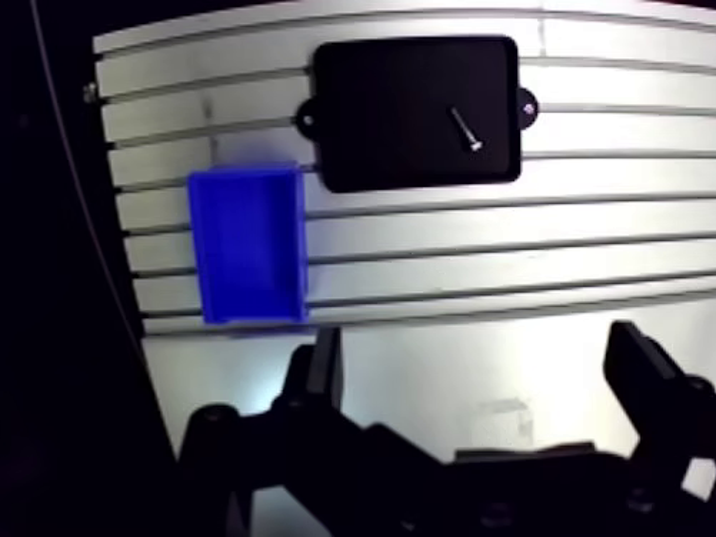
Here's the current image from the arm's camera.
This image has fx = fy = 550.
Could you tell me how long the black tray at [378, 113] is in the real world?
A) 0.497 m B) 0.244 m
B)
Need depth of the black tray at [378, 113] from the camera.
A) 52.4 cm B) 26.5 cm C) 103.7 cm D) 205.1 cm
A)
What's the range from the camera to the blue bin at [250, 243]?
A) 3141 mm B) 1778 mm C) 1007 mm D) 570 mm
D)
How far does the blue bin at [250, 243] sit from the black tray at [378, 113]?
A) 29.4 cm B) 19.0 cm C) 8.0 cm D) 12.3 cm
B)
